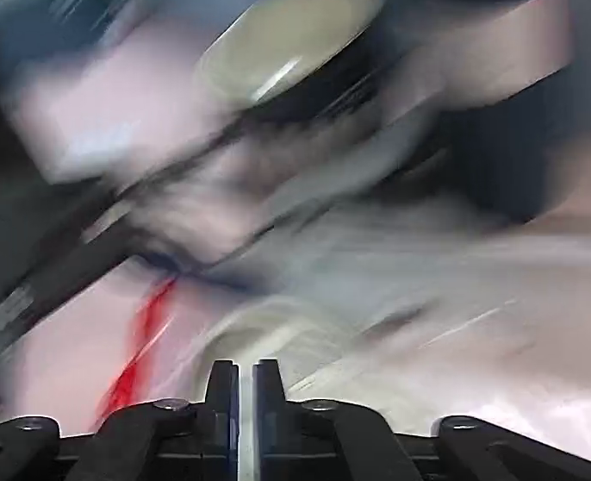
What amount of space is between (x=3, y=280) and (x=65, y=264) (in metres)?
0.023

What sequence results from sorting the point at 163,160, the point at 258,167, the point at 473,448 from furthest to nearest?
the point at 163,160 > the point at 258,167 > the point at 473,448

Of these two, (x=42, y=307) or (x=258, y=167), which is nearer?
(x=42, y=307)

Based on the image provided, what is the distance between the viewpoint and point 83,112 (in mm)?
592

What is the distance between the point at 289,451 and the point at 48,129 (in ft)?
1.849

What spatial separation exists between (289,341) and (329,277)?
32mm

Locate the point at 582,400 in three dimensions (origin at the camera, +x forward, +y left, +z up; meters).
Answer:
(0.233, -0.115, -0.063)

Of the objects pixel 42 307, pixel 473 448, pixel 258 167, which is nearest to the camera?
pixel 473 448

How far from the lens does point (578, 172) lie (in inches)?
13.10

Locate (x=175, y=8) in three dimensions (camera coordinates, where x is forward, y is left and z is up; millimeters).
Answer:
(685, 133, 262)

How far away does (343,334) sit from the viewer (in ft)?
0.857

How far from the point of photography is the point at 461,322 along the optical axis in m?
0.258

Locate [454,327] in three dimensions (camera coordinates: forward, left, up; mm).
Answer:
(259, -66, -36)

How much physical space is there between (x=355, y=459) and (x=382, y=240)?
0.618 feet

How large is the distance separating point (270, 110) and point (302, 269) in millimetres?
112

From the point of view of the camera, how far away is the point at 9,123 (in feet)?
1.143

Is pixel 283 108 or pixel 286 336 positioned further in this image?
pixel 283 108

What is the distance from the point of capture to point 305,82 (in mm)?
332

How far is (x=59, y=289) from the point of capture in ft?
0.682

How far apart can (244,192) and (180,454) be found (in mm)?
311

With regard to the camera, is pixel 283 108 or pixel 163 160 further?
pixel 163 160

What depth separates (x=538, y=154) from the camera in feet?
0.969

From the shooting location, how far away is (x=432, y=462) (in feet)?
0.303
